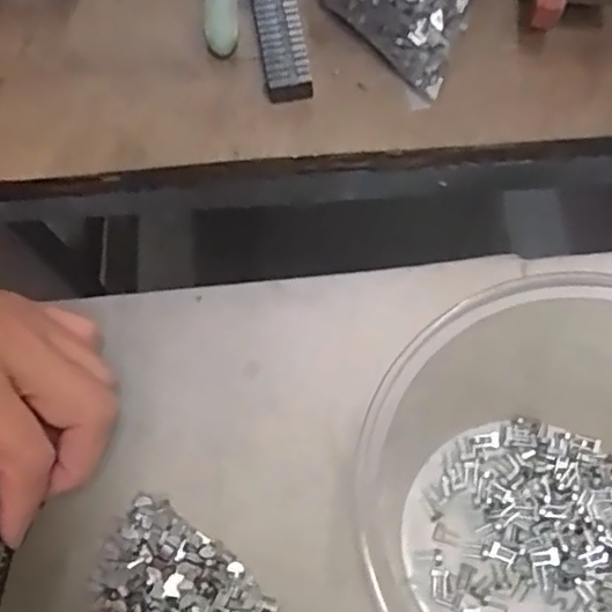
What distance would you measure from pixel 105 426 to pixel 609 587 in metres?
0.195

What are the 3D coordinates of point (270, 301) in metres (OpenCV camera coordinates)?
(-0.015, -0.001, 0.306)

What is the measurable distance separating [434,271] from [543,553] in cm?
12.7

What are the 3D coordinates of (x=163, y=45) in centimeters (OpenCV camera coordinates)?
(-6.2, -11.2, 32.5)

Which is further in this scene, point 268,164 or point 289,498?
point 268,164

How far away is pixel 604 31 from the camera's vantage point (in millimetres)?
320

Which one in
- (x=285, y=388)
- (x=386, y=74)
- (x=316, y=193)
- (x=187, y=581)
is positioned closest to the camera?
(x=187, y=581)

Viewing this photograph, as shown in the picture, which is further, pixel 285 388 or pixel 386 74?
pixel 386 74

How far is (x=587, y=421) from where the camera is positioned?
267mm

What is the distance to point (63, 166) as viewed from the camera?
0.305 m

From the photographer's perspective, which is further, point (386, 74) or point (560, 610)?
point (386, 74)

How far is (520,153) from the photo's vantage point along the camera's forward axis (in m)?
0.305

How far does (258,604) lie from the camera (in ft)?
0.800

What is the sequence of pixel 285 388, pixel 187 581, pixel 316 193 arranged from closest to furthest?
pixel 187 581
pixel 285 388
pixel 316 193

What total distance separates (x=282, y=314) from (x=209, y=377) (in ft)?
0.135

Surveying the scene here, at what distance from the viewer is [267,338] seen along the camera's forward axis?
0.967 ft

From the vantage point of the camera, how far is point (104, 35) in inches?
12.99

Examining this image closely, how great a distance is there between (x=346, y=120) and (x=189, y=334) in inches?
4.41

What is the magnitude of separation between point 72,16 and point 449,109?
0.567 feet

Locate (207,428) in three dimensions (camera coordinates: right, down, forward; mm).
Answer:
(-39, 49, 277)

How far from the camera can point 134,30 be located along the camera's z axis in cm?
33.0

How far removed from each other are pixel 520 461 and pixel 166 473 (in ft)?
0.455

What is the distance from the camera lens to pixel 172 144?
11.95 inches
